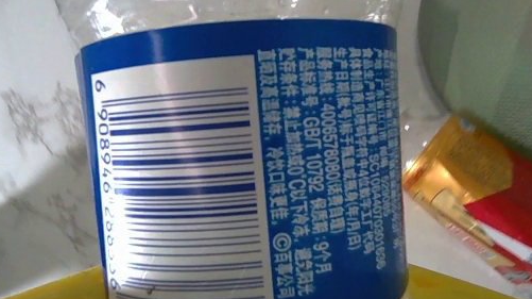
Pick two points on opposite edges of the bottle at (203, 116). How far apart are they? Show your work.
Real size ≈ 4.6 cm
Edges: (85, 119), (397, 113)
Apparent size = √((397 − 85)² + (119 − 113)²) = 312 px
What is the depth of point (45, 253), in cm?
31.8
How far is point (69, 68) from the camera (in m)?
0.375
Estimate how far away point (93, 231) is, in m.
0.318
